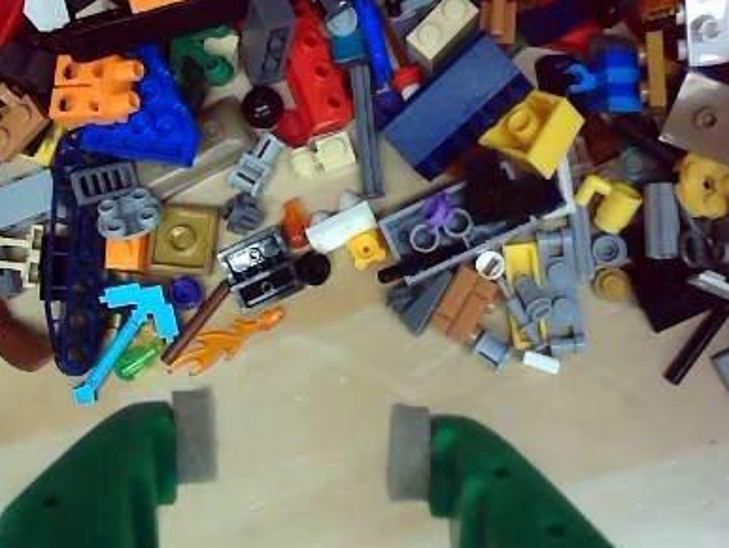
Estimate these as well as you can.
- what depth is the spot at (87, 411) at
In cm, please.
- 17.3 cm
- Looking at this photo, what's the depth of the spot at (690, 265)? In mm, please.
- 184 mm
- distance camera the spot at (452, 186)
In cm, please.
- 18.4 cm
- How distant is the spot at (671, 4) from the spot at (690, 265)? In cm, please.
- 6.8 cm
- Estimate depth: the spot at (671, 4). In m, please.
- 0.182 m
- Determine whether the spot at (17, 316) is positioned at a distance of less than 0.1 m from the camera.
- Nope
